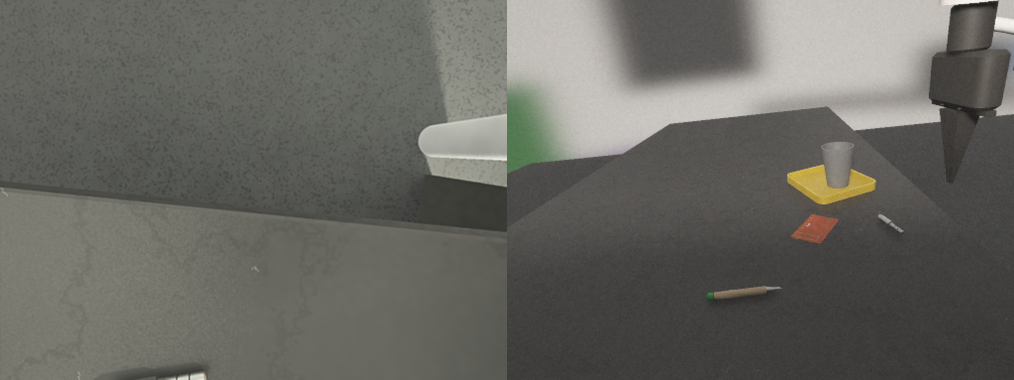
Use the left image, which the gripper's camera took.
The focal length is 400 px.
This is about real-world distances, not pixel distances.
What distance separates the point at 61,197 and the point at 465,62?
46.54 inches

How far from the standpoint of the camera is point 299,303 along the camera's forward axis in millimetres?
234

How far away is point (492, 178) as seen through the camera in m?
1.145

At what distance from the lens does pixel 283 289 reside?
0.233 metres

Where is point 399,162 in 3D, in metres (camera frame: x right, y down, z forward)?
(0.417, -0.080, 1.152)

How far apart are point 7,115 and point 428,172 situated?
1235mm

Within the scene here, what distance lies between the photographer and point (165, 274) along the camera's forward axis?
0.772 feet

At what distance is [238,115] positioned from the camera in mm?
1159

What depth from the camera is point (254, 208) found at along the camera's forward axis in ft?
0.817

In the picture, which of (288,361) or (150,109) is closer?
(288,361)

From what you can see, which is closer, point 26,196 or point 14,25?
point 26,196

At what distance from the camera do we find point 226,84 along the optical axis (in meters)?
1.152

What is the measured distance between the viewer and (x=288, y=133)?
1158mm

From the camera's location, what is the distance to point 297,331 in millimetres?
235

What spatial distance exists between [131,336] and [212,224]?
8.4 centimetres

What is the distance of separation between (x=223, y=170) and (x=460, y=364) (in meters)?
0.979

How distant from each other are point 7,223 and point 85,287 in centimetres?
5.9

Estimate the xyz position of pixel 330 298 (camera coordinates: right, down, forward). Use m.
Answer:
(0.045, 0.062, 0.232)

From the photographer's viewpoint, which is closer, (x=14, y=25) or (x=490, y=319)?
(x=490, y=319)

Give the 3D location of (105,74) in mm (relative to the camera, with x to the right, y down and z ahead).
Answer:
(-426, -335, 1164)

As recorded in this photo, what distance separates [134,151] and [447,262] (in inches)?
42.15
